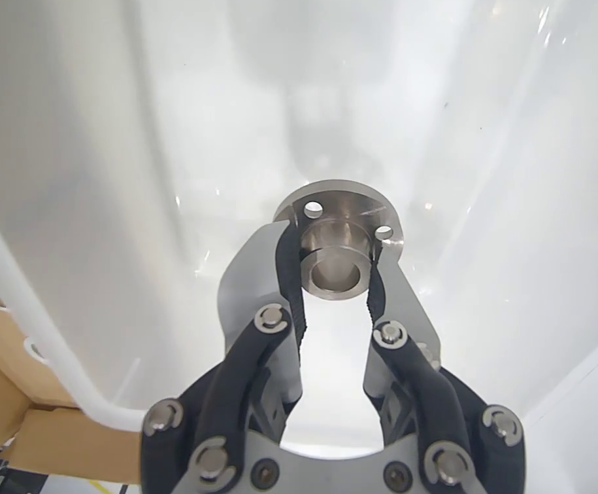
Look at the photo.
When you look at this picture and think about how far things are from the camera, which would you say is nearer, the spot at (209, 271) or the spot at (228, 71)? The spot at (228, 71)
Looking at this photo, what's the depth of the spot at (151, 145)? Approximately 16.9 centimeters
Please verify whether the lens is less than 19 centimeters from the spot at (319, 329). No
I want to know how far the spot at (301, 35) is from the camera. Approximately 13.3 centimeters
Please tell me the depth of the spot at (157, 7) as seen from the camera. Approximately 13.1 centimeters
Guess how far the spot at (434, 116) is from the lens. Approximately 14.6 centimeters
In three-dimensional space, how far apart are the spot at (228, 71) and the spot at (157, 7)? Approximately 3.6 centimeters
